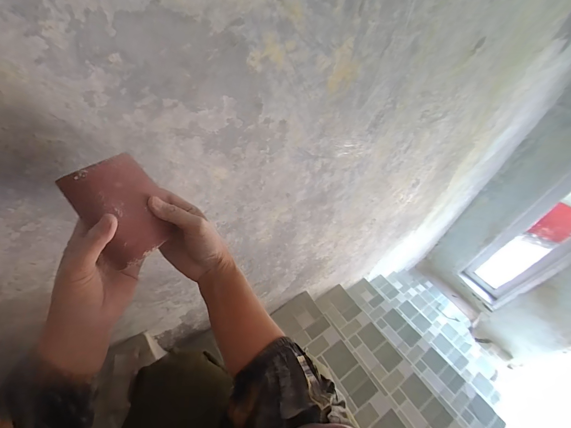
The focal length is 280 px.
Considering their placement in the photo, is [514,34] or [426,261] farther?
[426,261]

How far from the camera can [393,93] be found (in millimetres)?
571

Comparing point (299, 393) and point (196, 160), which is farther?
point (196, 160)

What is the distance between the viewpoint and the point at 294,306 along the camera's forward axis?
1081 mm

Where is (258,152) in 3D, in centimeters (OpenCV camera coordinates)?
(-4.5, -10.2, 46.5)

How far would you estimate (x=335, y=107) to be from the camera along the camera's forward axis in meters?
0.499

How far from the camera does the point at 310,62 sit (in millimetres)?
403

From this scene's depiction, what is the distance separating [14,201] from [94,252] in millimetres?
143

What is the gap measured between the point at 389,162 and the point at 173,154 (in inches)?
24.68

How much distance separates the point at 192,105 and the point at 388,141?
521 mm

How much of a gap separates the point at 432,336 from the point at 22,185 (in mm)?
2002

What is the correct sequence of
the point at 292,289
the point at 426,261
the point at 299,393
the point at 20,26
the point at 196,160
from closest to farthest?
the point at 20,26 → the point at 299,393 → the point at 196,160 → the point at 292,289 → the point at 426,261

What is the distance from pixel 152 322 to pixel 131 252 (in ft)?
1.426

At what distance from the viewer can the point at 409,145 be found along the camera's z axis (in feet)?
2.627

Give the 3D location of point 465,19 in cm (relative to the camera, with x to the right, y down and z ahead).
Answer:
(34.2, -37.0, 52.9)

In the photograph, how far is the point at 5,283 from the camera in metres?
0.359

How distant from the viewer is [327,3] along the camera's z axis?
35.5 centimetres

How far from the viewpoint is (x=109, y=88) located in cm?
28.4

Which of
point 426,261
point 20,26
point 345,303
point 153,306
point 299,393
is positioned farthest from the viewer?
point 426,261

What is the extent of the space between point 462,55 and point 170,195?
710mm

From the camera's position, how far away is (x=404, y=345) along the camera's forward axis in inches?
56.99

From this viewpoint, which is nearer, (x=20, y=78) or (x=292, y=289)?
(x=20, y=78)

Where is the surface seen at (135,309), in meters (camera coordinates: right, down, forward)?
(-0.298, 0.190, 0.552)
